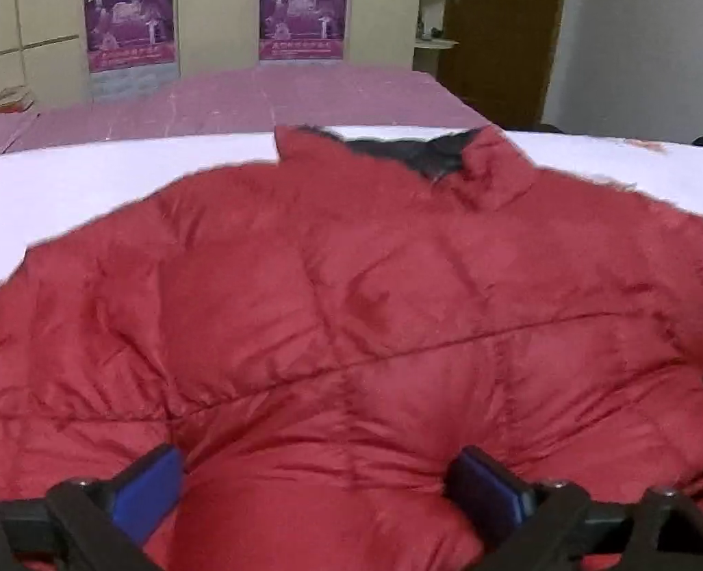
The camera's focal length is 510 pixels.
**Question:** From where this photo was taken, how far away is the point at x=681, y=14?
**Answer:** Around 191.8 cm.

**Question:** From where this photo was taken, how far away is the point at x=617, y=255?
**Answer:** Around 23.2 cm.

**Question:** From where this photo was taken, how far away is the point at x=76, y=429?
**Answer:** Around 13.2 cm.

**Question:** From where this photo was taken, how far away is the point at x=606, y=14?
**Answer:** Around 245.5 cm.

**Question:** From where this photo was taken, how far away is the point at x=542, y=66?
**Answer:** Around 290.5 cm.

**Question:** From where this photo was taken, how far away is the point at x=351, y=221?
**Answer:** Around 21.4 cm.

